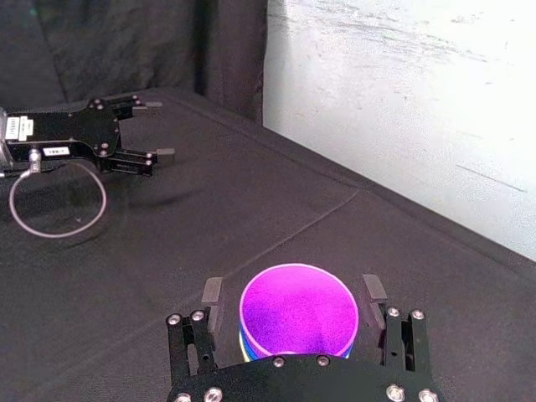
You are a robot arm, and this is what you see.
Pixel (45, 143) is 10.8 cm above the table.
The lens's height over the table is 25.4 cm.
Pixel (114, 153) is 9.5 cm above the table.
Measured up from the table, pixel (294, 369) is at 15.1 cm.
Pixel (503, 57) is 15.2 cm above the table.
